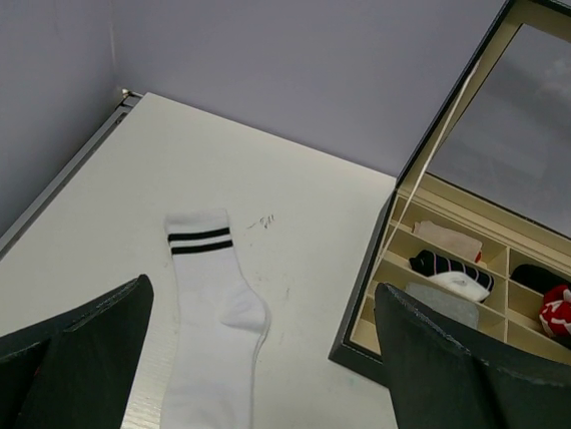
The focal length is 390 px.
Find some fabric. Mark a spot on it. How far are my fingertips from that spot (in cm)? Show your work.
Where the fingertips would meet: pixel (262, 289), depth ~ 14.9 cm
Fabric: pixel (454, 241), depth ~ 50.1 cm
Forward = object depth - fingertip depth = 50.1 - 14.9 = 35.2 cm
Right of the fingertips ~ 23.2 cm
Down from the fingertips ~ -2.0 cm
Total distance = sqrt(forward**2 + right**2 + down**2) = sqrt(35.2**2 + 23.2**2 + (-2.0)**2) = 42.2 cm
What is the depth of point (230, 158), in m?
0.563
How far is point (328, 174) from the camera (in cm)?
58.6
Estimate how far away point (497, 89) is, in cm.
44.9
